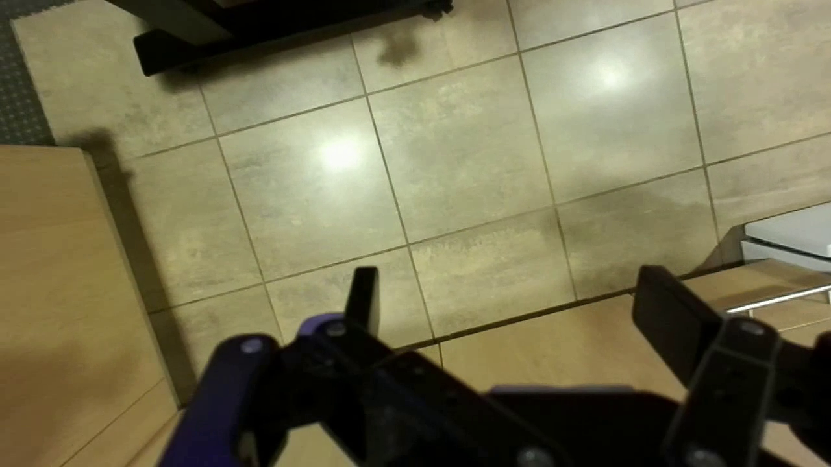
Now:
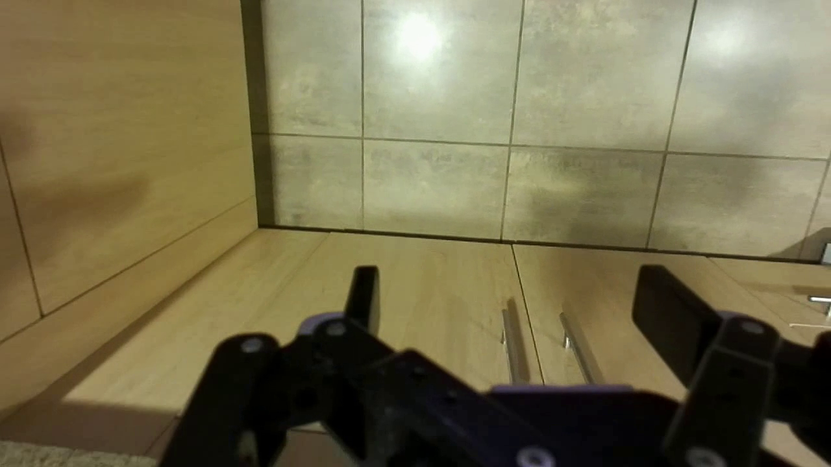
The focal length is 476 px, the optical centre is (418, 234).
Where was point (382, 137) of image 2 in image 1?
[282, 276]
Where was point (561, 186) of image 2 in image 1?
[471, 267]
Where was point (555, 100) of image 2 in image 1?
[434, 190]
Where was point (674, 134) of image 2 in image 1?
[555, 187]
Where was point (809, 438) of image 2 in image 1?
on the gripper
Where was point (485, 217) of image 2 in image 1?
[410, 321]
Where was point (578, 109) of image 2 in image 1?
[458, 192]
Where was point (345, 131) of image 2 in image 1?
[245, 281]
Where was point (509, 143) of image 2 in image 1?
[406, 243]
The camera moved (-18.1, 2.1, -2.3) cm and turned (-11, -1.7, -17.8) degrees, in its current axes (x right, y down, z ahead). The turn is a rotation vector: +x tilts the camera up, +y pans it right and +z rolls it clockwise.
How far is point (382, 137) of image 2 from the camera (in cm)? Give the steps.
In image 1: (282, 276)
Lens distortion: small
With the camera's turn undone = (282, 276) rotated by (11, 1.7, 17.8) degrees = (304, 144)
Disparity in x = 304 - 382 = -78 px
Pixels from centre = 304 - 418 = -114 px
Depth = (focal length * move right - pixels from centre * move ahead) / disparity = (476 * (-18.1) - (-114) * (-2.3)) / (-78) = (-8615.6 - 262.2) / (-78) = -8877.8 / (-78) = 113.8 cm
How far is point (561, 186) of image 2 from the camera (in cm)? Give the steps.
In image 1: (471, 267)
Lens distortion: small
With the camera's turn undone = (471, 267) rotated by (11, 1.7, 17.8) degrees = (487, 194)
Disparity in x = 487 - 561 = -74 px
Pixels from centre = 487 - 418 = 69 px
Depth = (focal length * move right - pixels from centre * move ahead) / disparity = (476 * (-18.1) - 69 * (-2.3)) / (-74) = (-8615.6 - (-158.7)) / (-74) = -8456.9 / (-74) = 114.3 cm
